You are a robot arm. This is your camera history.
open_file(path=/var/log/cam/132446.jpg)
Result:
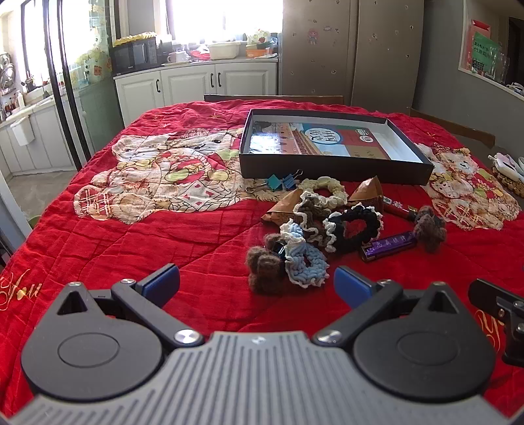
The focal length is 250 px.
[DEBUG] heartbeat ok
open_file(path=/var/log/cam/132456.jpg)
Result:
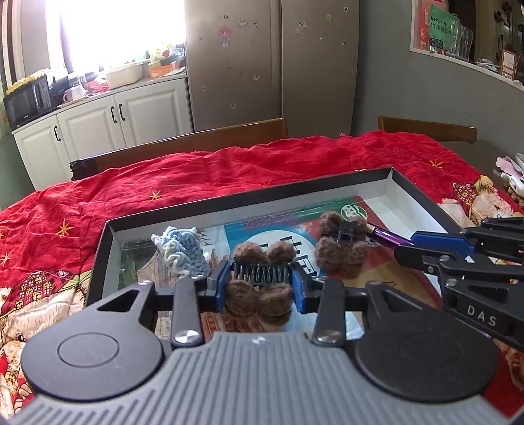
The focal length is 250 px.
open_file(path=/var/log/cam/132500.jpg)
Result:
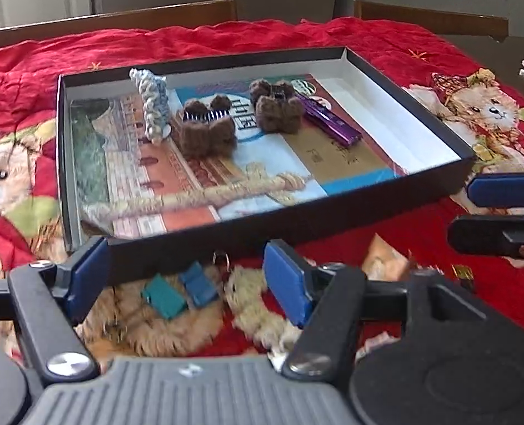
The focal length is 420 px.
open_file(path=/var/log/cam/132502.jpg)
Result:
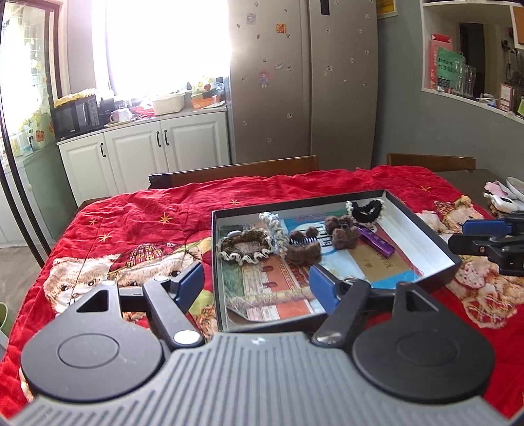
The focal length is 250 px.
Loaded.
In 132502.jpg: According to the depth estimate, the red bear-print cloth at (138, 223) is 0.407m from the camera.
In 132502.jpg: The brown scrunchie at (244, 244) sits 0.354m from the camera.
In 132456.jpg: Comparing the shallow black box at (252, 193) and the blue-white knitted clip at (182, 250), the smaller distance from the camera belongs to the blue-white knitted clip.
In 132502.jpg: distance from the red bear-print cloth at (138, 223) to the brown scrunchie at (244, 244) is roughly 0.208m
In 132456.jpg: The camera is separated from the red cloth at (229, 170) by 0.328m.
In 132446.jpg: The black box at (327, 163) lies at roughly 0.336m from the camera.
